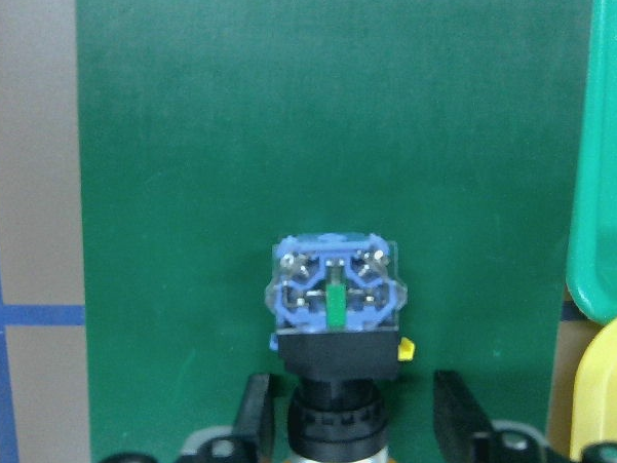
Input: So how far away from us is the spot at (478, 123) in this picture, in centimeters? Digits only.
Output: 14.0
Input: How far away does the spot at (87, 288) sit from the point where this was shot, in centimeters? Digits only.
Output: 14.8
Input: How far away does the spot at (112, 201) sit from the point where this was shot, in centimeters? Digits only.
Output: 14.4
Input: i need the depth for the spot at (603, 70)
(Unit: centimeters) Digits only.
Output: 18.6
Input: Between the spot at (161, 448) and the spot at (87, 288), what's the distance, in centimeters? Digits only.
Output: 5.7
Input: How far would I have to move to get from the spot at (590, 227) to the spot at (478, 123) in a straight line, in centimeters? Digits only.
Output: 9.0
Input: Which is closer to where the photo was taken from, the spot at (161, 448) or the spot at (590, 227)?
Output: spot at (161, 448)
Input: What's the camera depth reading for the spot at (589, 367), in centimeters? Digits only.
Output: 19.7
